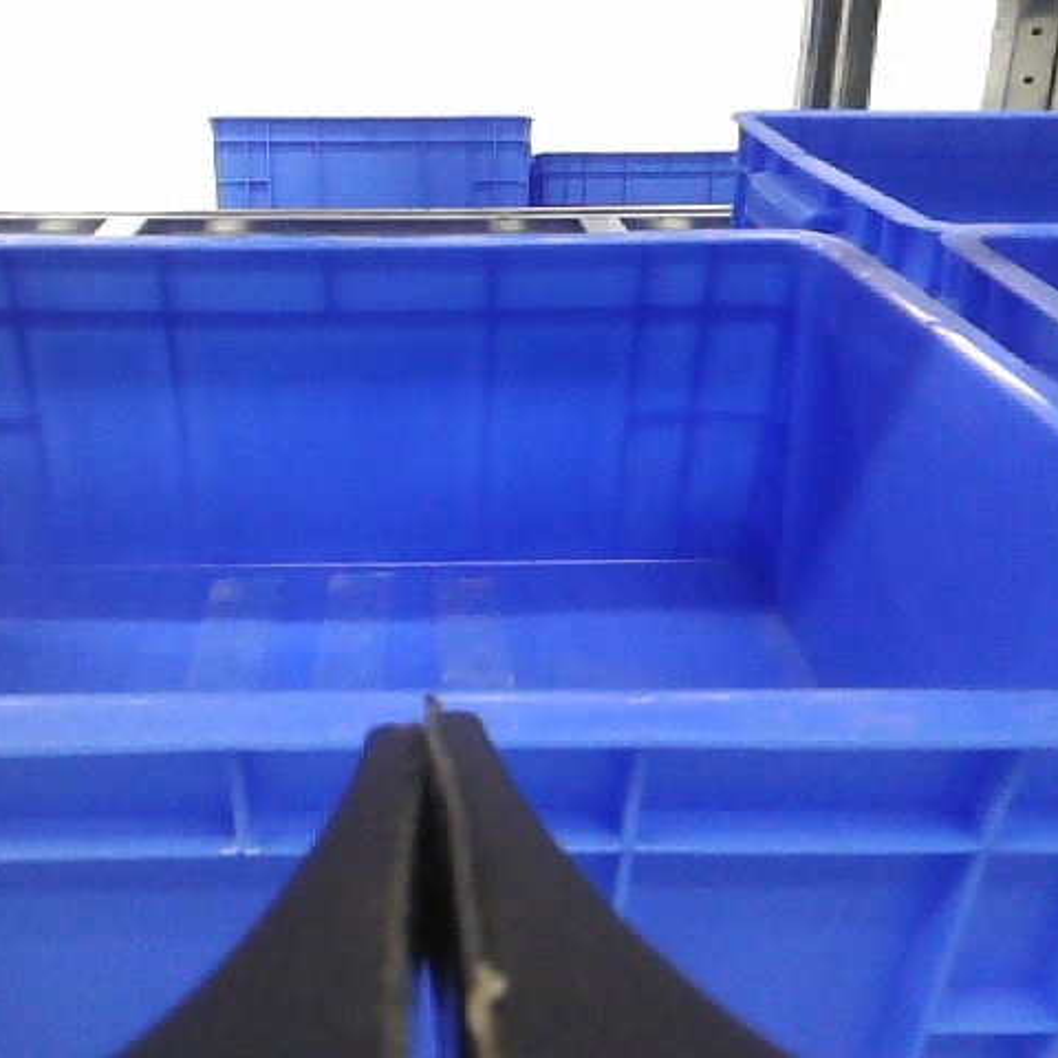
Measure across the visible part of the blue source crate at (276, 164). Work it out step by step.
Actual size ~ 42.6 cm
Edges: (217, 163), (530, 163)
Size in the image = 530 - 217 = 313 px
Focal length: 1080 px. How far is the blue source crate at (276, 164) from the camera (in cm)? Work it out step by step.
Distance from the camera = focal length * actual size / size in the image = 1080 * 42.6 / 313 = 147.0 cm
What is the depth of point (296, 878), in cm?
8.3
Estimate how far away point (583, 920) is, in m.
0.076
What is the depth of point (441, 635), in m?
0.483
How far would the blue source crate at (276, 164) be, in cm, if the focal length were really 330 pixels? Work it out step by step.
Distance from the camera = focal length * actual size / size in the image = 330 * 42.6 / 313 = 44.9 cm
